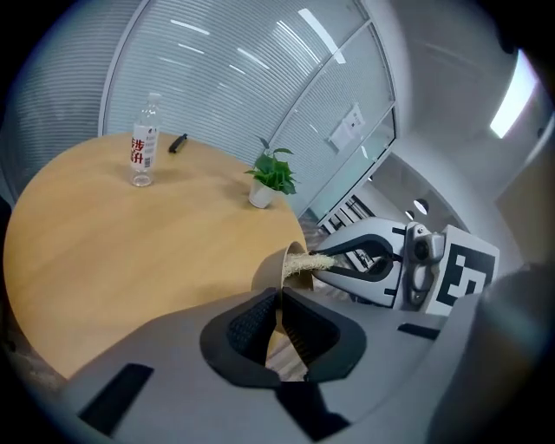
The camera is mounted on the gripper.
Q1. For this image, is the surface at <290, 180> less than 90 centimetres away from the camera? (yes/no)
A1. Yes.

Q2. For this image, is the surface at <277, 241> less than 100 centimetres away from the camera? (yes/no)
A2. Yes.

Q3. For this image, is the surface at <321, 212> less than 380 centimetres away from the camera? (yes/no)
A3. Yes.

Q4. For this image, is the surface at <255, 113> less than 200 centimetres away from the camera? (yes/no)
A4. Yes.

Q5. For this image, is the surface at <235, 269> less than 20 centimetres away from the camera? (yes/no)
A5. No.

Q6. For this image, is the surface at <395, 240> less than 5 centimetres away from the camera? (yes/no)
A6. No.

